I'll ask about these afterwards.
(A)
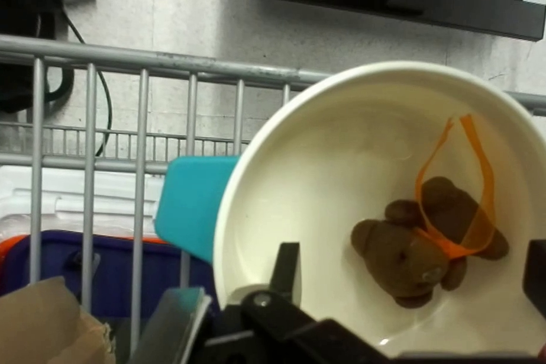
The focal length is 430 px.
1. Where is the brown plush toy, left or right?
right
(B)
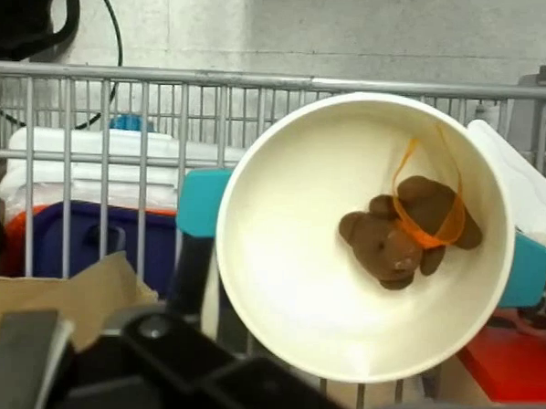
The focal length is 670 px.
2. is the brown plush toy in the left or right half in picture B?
right
